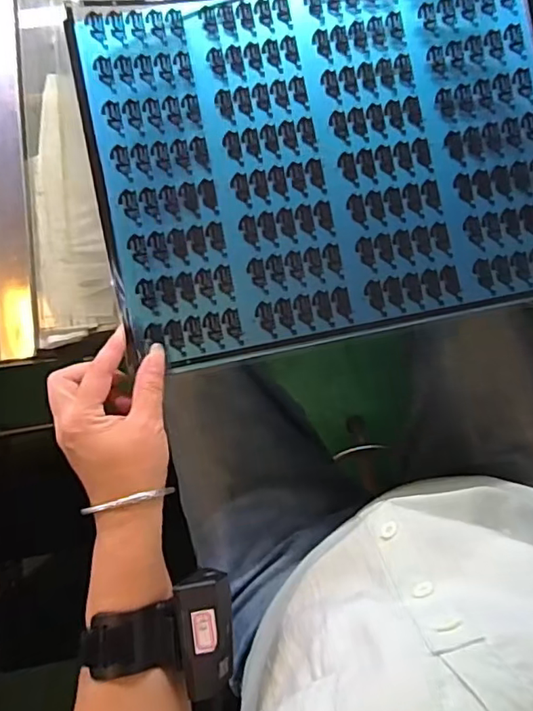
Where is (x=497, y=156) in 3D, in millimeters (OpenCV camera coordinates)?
(186, -162, 403)

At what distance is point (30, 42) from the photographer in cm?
44.6

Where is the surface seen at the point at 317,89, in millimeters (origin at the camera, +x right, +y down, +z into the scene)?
(42, -219, 418)

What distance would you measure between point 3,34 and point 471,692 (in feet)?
1.804

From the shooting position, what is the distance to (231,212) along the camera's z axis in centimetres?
42.7

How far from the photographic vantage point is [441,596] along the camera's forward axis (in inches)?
12.28

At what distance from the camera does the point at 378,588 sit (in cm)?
34.9

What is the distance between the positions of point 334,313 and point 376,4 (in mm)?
256

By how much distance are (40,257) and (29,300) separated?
1.41 inches

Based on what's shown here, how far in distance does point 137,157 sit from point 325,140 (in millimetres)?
150

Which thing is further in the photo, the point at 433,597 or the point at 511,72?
the point at 511,72

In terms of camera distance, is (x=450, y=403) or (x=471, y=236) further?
(x=450, y=403)

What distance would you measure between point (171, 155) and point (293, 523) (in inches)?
13.79

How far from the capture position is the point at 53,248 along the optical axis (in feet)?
1.457

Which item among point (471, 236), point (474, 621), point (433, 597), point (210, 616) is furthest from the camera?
point (471, 236)

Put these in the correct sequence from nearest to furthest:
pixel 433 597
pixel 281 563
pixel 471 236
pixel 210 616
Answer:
pixel 433 597 < pixel 210 616 < pixel 471 236 < pixel 281 563

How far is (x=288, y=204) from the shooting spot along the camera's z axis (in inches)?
16.64

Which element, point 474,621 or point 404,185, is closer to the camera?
point 474,621

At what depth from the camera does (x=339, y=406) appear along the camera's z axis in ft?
3.768

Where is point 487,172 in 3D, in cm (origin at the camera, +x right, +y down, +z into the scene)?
(17.8, -14.9, 40.5)

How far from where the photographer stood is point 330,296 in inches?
16.53

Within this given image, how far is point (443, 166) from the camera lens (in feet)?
1.343

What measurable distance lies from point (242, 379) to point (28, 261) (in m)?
0.234
